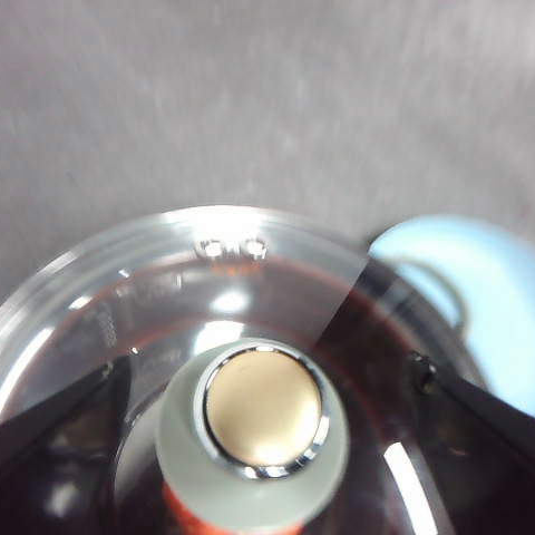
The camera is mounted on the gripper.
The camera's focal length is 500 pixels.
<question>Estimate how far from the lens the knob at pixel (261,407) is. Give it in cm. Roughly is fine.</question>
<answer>Approximately 17 centimeters.</answer>
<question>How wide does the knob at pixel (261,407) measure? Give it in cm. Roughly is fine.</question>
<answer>I'd estimate 4 centimeters.</answer>
